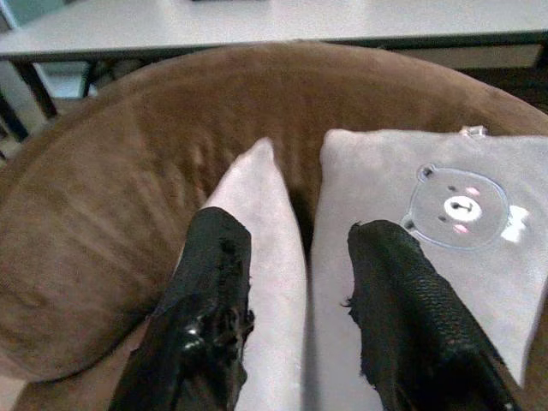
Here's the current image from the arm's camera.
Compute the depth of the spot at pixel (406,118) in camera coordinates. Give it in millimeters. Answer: That's 454 millimeters.
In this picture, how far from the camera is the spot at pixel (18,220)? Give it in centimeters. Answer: 45 centimeters.
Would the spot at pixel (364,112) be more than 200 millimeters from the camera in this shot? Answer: Yes.
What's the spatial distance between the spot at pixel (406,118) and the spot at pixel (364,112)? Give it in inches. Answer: Approximately 2 inches.
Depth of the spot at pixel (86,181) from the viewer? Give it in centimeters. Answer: About 49 centimeters from the camera.
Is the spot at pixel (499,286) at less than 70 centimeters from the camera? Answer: Yes.
